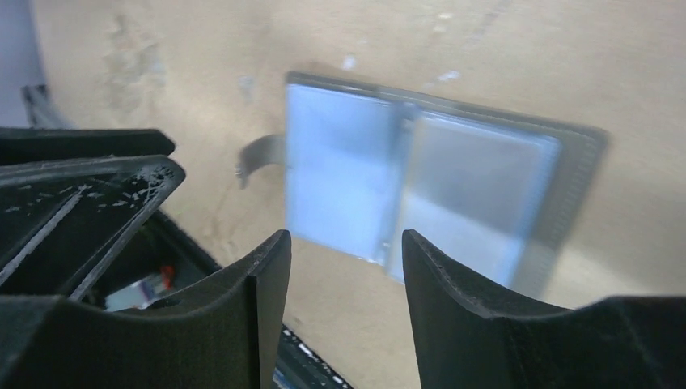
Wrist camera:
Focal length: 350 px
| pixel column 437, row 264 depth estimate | 102mm |
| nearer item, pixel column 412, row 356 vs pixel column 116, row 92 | Pixel column 412, row 356 |
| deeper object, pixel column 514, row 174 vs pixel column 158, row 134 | Pixel column 158, row 134 |
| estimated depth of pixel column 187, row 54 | 256mm |
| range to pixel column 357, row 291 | 239mm |
